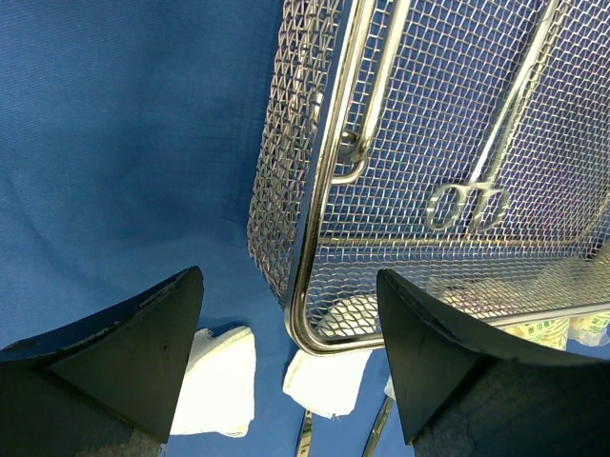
<question>distance from camera to the point at (51, 133)? [inches]</question>
<answer>about 5.2 in</answer>
<question>Range to the point at (469, 188)? [inches]</question>
<answer>about 9.3 in</answer>
<question>Say how far the point at (169, 194) is from the point at (211, 410). [inches]</question>
<answer>about 4.8 in</answer>
<question>Depth to the point at (54, 258), please. [inches]</question>
<answer>about 6.0 in</answer>
